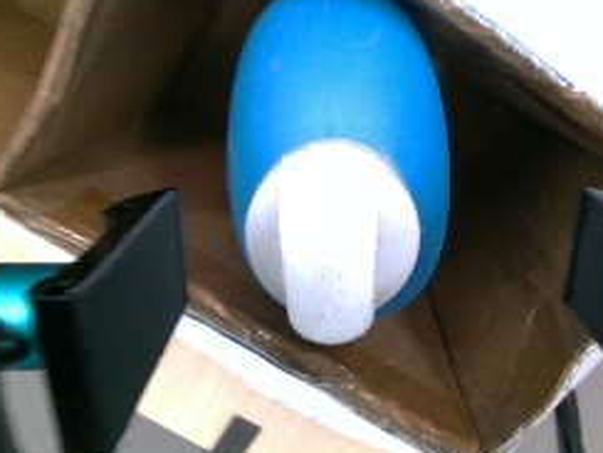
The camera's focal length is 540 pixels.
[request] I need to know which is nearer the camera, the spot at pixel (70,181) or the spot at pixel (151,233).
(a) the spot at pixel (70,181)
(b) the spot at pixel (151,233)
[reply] (b)
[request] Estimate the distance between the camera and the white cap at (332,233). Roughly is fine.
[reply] 4 in.
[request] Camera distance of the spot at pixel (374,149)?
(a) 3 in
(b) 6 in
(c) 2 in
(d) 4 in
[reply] (d)
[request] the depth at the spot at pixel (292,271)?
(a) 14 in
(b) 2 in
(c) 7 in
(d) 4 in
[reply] (d)
